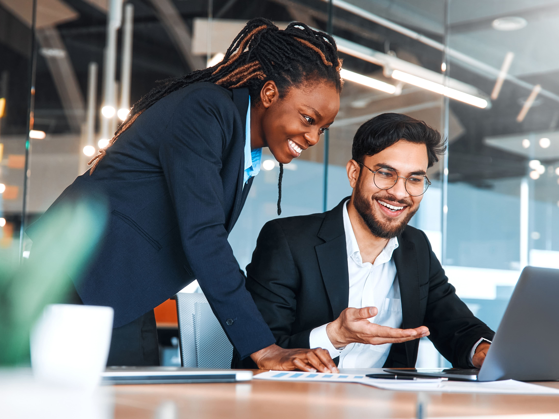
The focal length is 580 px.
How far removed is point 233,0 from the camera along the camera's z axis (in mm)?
4012

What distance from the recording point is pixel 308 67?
144cm

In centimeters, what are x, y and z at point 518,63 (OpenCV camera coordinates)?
(187, -115, 456)

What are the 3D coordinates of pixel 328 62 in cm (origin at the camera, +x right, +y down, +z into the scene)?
(12, -37, 147)

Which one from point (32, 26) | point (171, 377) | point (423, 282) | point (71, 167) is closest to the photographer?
point (171, 377)

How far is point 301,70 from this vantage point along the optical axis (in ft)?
4.70

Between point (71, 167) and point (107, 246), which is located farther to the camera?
point (71, 167)

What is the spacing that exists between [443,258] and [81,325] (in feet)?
12.8

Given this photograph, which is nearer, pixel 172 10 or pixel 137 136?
pixel 137 136

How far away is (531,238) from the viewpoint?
440 cm

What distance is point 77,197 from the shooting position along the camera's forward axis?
131 cm

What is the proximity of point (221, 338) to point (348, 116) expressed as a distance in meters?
2.44

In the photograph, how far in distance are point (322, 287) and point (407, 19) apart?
10.2 feet

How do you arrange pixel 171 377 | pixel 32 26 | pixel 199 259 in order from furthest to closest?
pixel 32 26, pixel 199 259, pixel 171 377

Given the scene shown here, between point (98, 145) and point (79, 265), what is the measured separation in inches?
153

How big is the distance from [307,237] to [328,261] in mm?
101

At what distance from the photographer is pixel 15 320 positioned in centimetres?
122

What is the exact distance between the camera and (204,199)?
3.96 feet

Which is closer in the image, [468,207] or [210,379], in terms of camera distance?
[210,379]

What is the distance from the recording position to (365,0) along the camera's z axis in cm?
415

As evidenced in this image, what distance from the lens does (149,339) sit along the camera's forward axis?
52.6 inches

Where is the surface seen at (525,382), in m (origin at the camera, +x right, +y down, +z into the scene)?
(0.46, 0.32, 1.09)

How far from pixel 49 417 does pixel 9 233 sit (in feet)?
13.6
